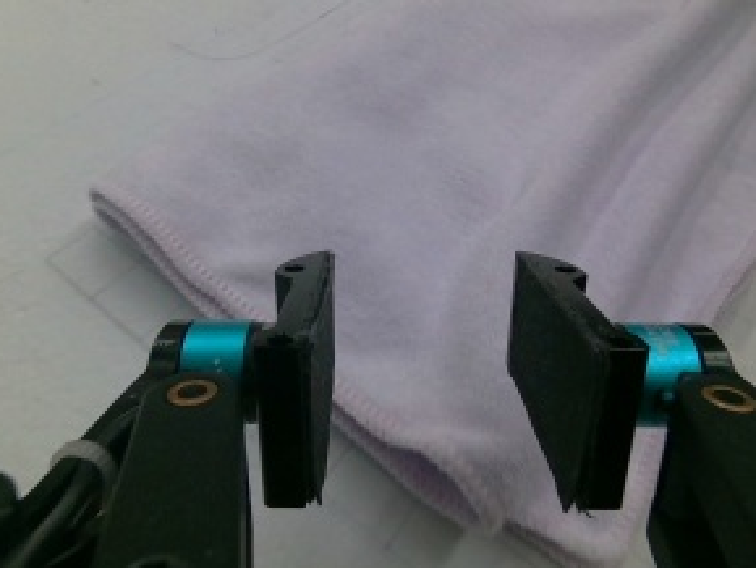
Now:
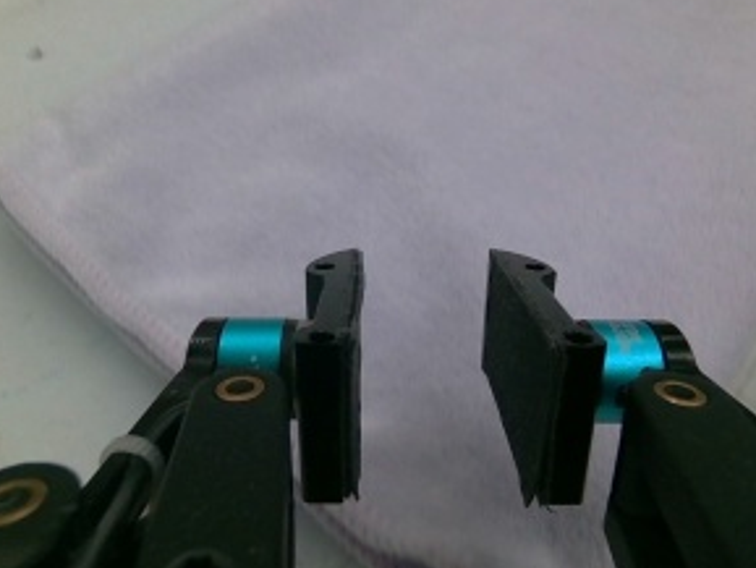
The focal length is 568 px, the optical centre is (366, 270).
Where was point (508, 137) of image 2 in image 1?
[295, 51]
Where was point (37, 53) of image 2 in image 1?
out of view
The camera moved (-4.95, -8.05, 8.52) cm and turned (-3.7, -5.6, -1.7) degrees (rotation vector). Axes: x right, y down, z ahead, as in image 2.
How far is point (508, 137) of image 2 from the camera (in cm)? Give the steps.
Same point in image 1: (295, 51)
Lens distortion: small
With the camera's turn undone = (295, 51) rotated by (3.7, 5.6, 1.7) degrees = (357, 8)
Shift in x = 357 - 508 = -151 px
Pixels from centre = 357 - 366 = -9 px
Depth = (focal length * move right - pixels from centre * move ahead) / shift = (568 * (-4.95) - (-9) * 8.52) / (-151) = (-2811.6 - (-76.68)) / (-151) = -2734.92 / (-151) = 18.1 cm
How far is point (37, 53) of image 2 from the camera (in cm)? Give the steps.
Same point in image 1: out of view, so can't triangulate
Depth by eye ~ 20.2 cm
